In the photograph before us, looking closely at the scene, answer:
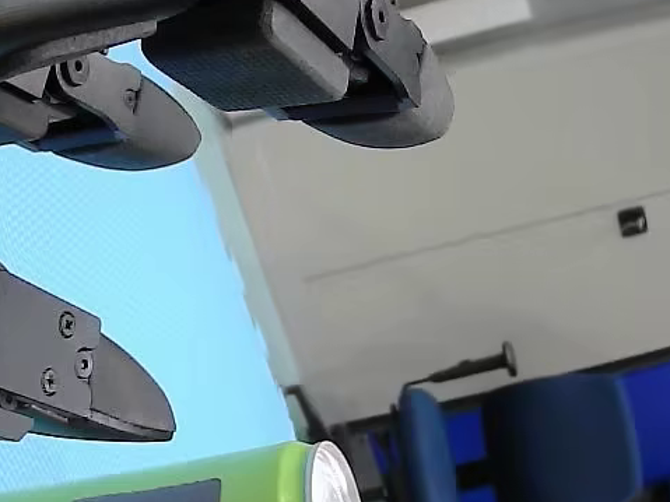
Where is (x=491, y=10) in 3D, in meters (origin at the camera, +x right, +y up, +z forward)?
(0.466, 0.711, 2.660)

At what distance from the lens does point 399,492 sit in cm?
229.6

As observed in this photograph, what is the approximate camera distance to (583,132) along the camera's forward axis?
8.008ft

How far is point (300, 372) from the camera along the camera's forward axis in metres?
2.824

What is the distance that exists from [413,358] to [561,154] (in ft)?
2.444

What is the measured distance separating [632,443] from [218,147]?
56.41 inches

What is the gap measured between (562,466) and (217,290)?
1.992 m

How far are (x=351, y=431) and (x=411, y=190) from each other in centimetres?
77.4

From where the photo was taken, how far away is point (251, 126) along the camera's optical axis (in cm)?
261.8

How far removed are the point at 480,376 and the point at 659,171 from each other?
0.828m

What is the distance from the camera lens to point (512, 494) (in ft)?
8.125

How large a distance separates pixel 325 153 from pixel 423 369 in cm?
69.7

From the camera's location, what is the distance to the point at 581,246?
2539 mm

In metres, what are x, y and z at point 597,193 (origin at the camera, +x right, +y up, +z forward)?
(0.722, 0.159, 2.483)

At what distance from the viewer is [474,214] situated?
8.440 ft

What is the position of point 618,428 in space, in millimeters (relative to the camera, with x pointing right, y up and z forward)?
(785, -483, 2438)

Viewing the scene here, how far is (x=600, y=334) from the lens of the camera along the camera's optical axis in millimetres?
2606

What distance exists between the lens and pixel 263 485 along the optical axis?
243mm
